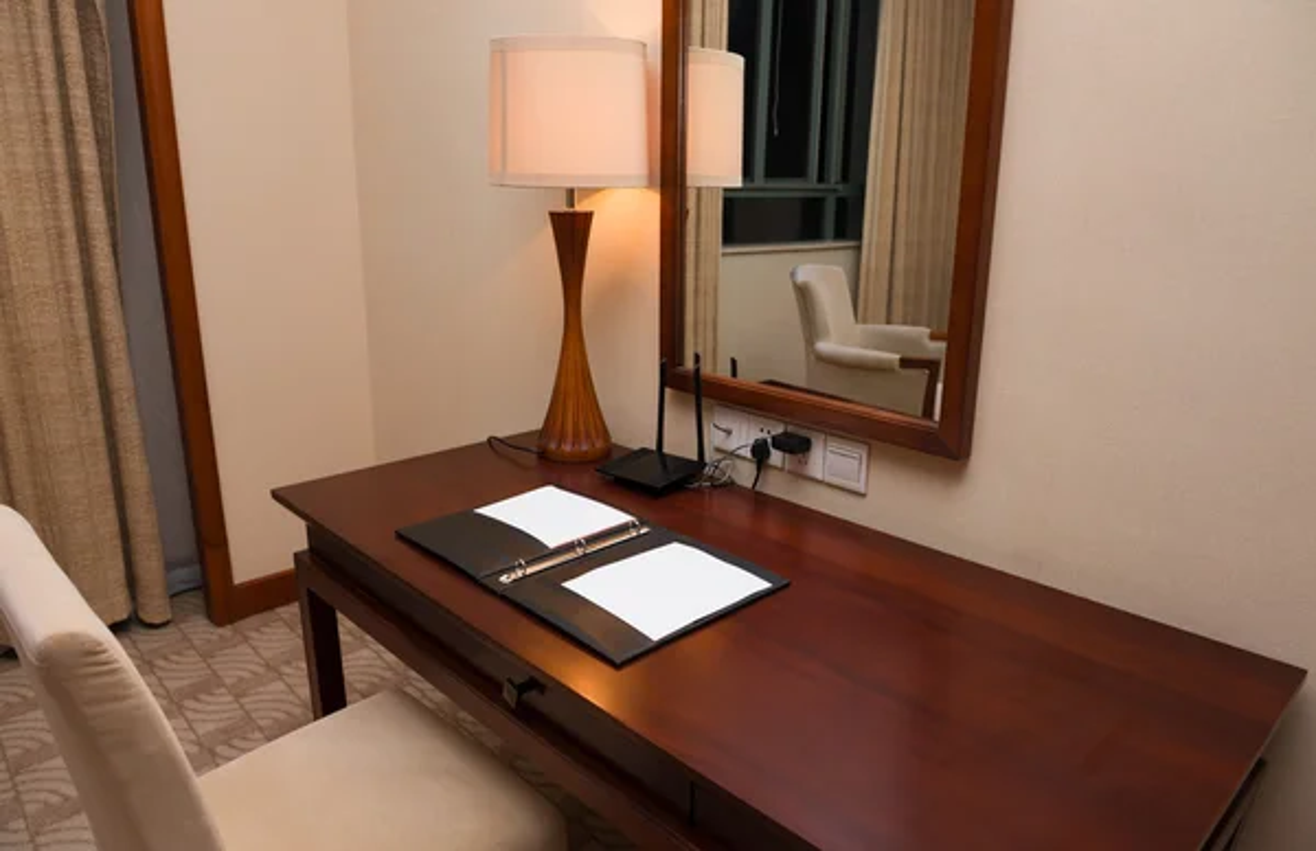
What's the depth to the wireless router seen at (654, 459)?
1.68m

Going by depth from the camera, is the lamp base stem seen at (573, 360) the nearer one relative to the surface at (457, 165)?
yes

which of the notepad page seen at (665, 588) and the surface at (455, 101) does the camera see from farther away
the surface at (455, 101)

